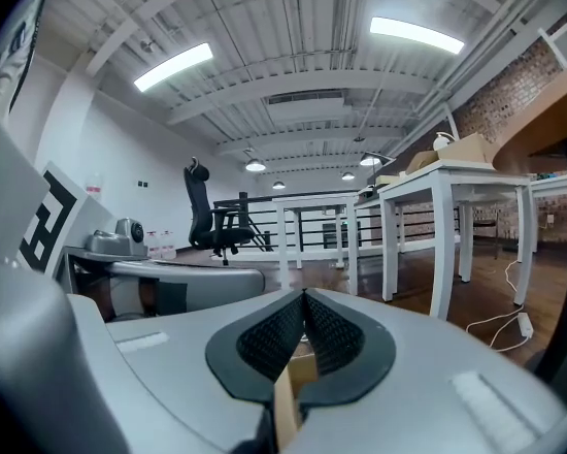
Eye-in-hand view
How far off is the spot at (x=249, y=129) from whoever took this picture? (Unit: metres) 3.7 metres.
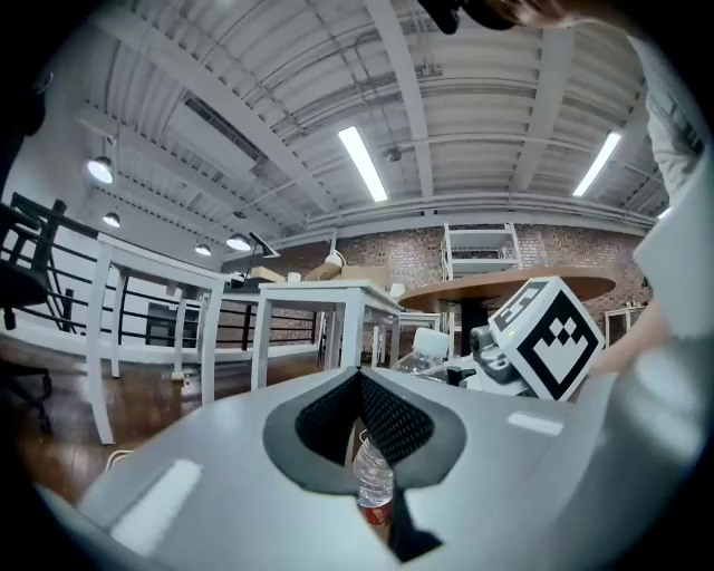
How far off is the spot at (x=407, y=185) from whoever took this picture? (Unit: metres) 2.7 metres.
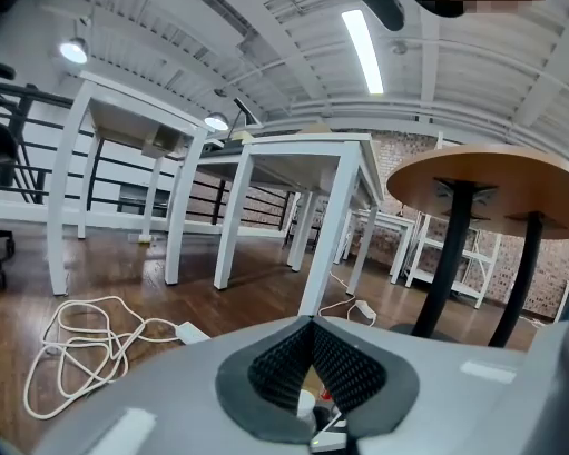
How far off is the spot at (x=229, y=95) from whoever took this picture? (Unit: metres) 3.3 metres.
